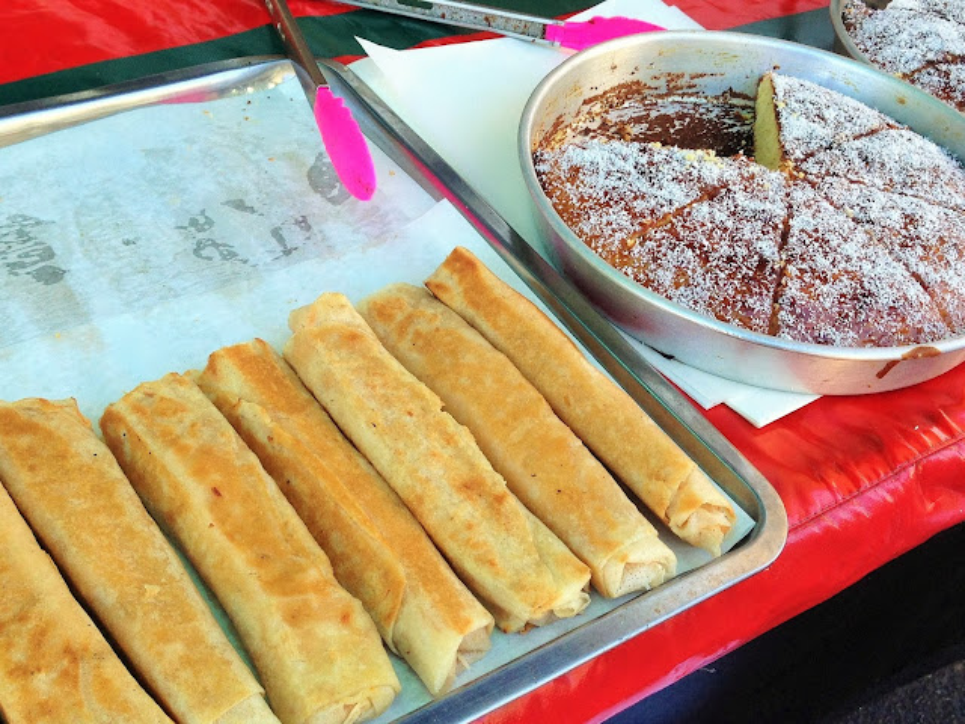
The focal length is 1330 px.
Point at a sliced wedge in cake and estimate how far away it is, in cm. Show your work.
Position in the image: (846, 284)
Endpoints: (789, 231), (920, 343)
Size in pixels = √((920 − 789)² + (343 − 231)²) = 172 px
Real size ≈ 10.5 cm
Distance = focal length × real size ÷ size in pixels = 1330 × 10.5 ÷ 172 = 81.2 cm
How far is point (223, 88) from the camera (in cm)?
97.9
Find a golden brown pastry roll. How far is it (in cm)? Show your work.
Position in the image: (350, 515)
Endpoints: (223, 349), (465, 665)
Size in pixels = √((465 − 223)² + (665 − 349)²) = 398 px
Real size ≈ 21.0 cm
Distance = focal length × real size ÷ size in pixels = 1330 × 21.0 ÷ 398 = 70.2 cm
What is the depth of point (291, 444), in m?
0.720
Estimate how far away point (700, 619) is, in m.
0.737
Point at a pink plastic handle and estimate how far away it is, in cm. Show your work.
Position in the image: (596, 30)
Endpoints: (546, 36), (662, 27)
Size in pixels = √((662 − 546)² + (36 − 27)²) = 116 px
Real size ≈ 9.4 cm
Distance = focal length × real size ÷ size in pixels = 1330 × 9.4 ÷ 116 = 107.8 cm
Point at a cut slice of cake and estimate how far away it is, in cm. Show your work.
Position in the image: (624, 186)
Endpoints: (548, 195), (748, 162)
Size in pixels = √((748 − 548)² + (195 − 162)²) = 203 px
Real size ≈ 13.3 cm
Distance = focal length × real size ÷ size in pixels = 1330 × 13.3 ÷ 203 = 87.1 cm
